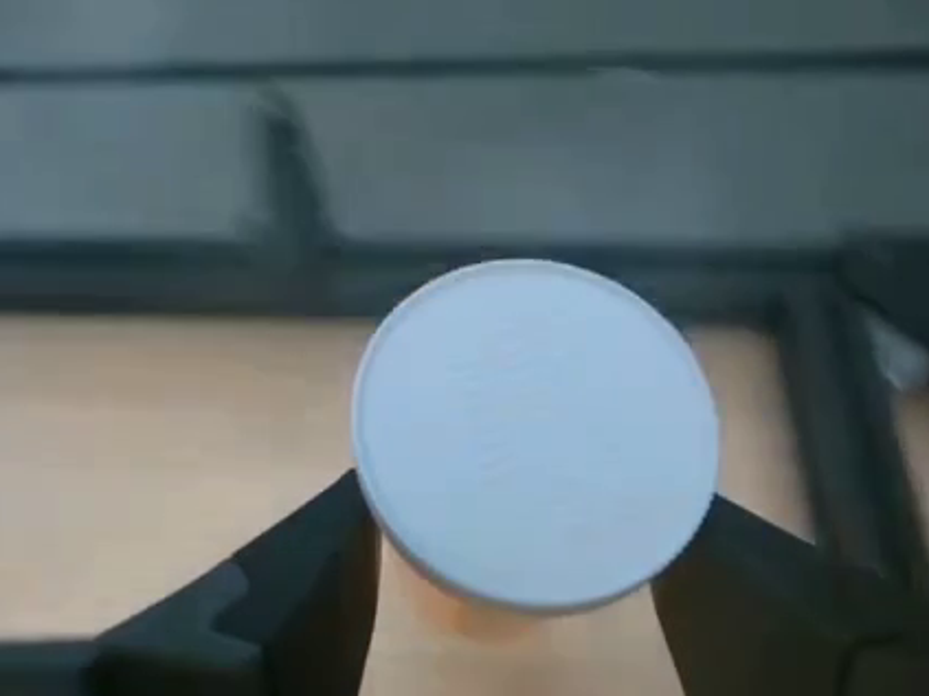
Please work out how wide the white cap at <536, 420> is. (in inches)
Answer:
It measures about 1.7 in.
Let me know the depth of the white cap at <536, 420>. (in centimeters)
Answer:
8.4 cm.
